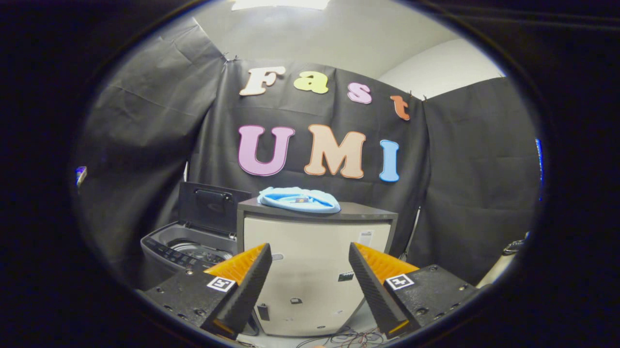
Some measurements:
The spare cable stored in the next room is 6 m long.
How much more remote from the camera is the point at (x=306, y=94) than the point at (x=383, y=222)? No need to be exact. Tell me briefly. Roughly 456 mm farther from the camera.
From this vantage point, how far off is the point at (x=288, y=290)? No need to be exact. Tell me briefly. Looks like 287 mm.
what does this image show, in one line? A gripper's wide-angle view of a cabinet and an open-lidded machine in front of black cloth with colorful Fast UMI letters.
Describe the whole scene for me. A fisheye view shows two gripper fingers with orange parts and small square markers pointing at a pale-fronted cabinet with a blue and white item on top. An open-lidded dark machine sits to the left. Behind them, black cloth is hung up with colorful letters spelling Fast UMI.
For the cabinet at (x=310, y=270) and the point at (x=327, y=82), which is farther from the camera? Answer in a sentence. The point at (x=327, y=82), it's more distant.
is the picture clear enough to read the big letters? Yes, the big letters are clear and readable, though the frame's corners are black.
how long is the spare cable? 6 m
